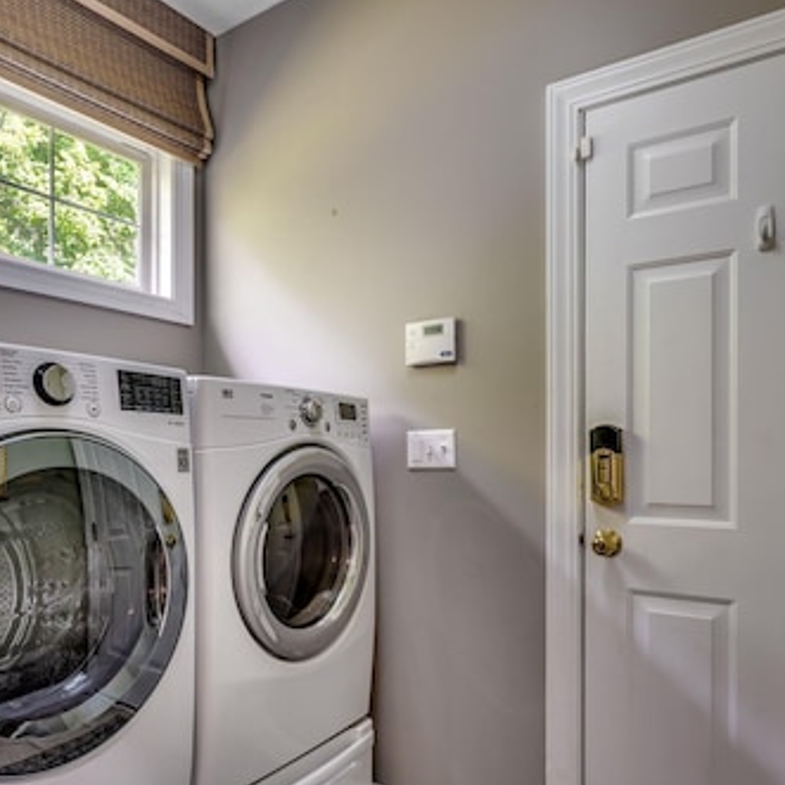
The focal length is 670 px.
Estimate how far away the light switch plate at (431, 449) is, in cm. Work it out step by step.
Edges: (406, 449), (456, 449)
Real size ≈ 14.1 cm
Size in pixels = 456 − 406 = 50 px
Depth = focal length × real size / size in pixels = 670 × 14.1 / 50 = 188.9 cm
